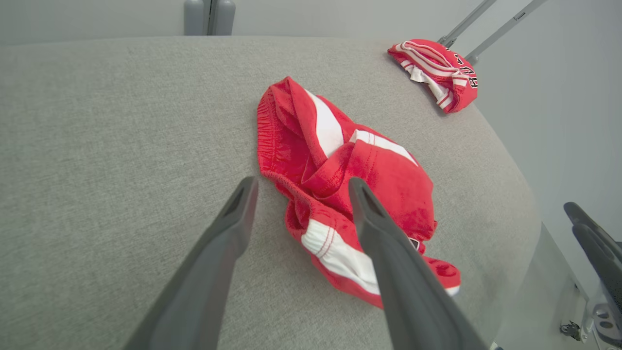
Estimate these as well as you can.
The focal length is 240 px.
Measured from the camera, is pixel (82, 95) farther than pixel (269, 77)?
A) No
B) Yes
A)
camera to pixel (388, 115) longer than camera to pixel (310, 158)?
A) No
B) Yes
B)
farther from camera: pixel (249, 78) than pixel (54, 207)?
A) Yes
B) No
A)
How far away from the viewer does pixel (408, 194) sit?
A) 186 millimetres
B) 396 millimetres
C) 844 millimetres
A)
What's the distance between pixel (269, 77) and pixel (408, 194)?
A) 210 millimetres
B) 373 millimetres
A)
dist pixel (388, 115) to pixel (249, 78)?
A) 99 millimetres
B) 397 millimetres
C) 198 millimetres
C)
